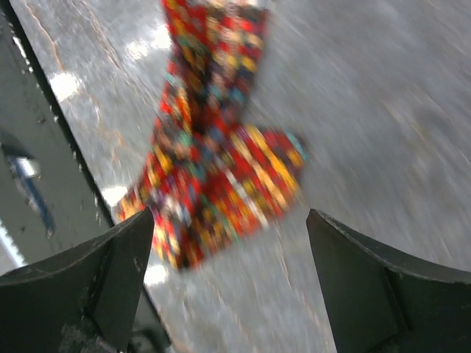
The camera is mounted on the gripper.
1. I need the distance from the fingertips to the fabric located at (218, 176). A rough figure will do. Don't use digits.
Three inches
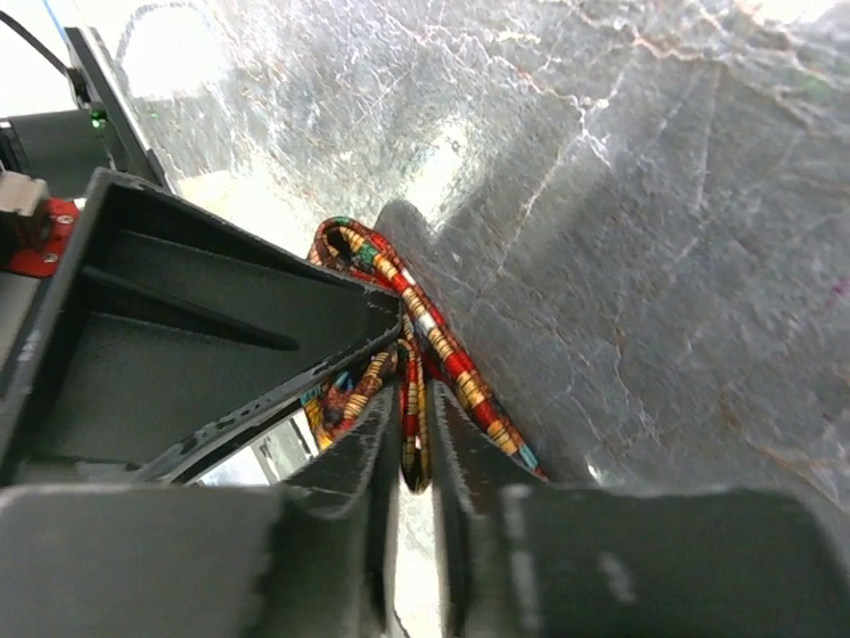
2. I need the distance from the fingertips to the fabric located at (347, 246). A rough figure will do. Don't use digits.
Two inches
